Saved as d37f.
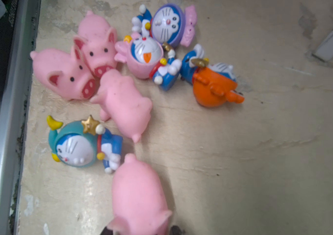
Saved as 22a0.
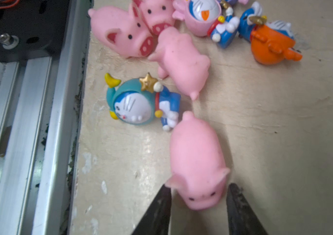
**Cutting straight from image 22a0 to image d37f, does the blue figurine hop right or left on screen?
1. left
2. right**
1.

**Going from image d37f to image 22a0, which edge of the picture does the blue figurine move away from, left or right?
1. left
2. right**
1.

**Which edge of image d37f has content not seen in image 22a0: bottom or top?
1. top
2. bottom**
1.

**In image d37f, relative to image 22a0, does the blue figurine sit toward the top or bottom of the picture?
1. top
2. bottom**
2.

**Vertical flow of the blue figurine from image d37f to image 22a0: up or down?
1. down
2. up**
2.

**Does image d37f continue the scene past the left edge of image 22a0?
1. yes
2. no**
2.

